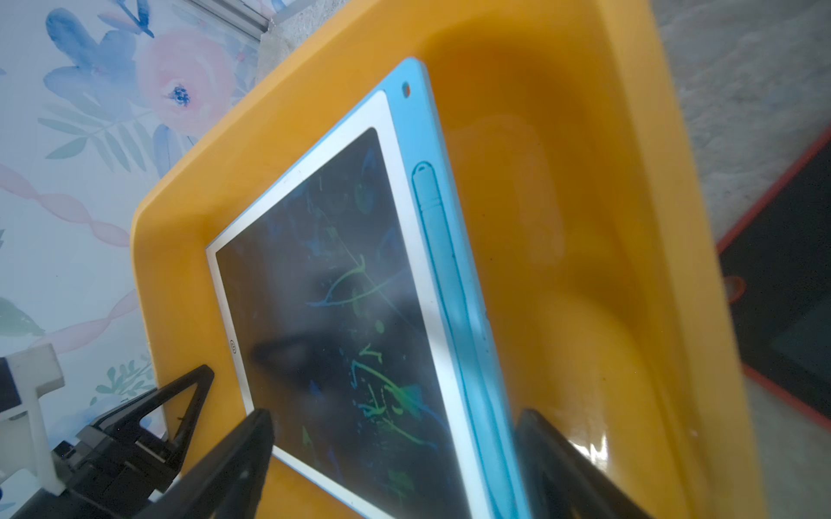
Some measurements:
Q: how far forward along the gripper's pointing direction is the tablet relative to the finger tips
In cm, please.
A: 6.5 cm from the fingertips.
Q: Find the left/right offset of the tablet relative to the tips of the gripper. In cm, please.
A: Just about 2.9 cm left.
